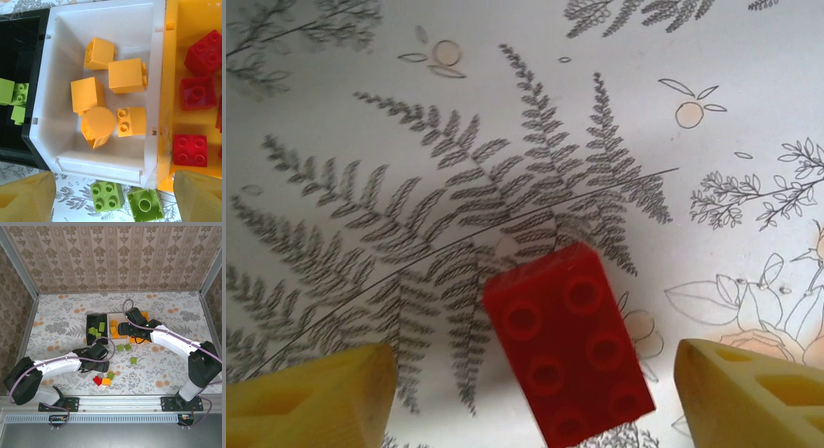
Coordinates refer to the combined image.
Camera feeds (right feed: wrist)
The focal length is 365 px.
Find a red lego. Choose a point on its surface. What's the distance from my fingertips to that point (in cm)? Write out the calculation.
Where the fingertips would meet: pixel (535, 357), depth ≈ 9.4 cm
Red lego: pixel (567, 350), depth ≈ 9.2 cm
Forward = object depth - fingertip depth = 9.2 - 9.4 = -0.2 cm
Right of the fingertips ≈ 0.8 cm
Down from the fingertips ≈ -0.2 cm
Distance = √(forward² + right² + down²) = √((-0.2)² + 0.8² + (-0.2)²) = 0.8 cm
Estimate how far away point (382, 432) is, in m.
0.087
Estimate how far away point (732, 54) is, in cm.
10.8
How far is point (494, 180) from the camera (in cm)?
10.7
